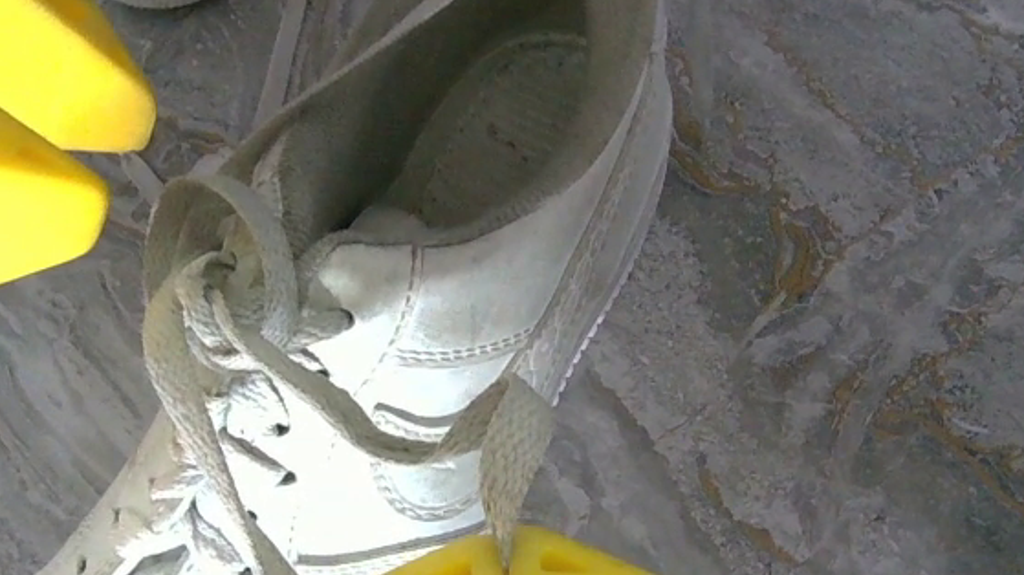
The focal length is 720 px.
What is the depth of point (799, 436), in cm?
20.9
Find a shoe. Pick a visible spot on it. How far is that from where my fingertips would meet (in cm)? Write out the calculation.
Where the fingertips would meet: pixel (505, 568), depth ~ 9.3 cm
Shoe: pixel (381, 292), depth ~ 12.8 cm
Ahead = object depth - fingertip depth = 12.8 - 9.3 = 3.5 cm
Right of the fingertips ~ -2.2 cm
Down from the fingertips ~ -3.6 cm
Straight-line distance = sqrt(ahead**2 + right**2 + down**2) = sqrt(3.5**2 + (-2.2)**2 + (-3.6)**2) = 5.5 cm
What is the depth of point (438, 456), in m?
0.148
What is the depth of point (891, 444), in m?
0.206
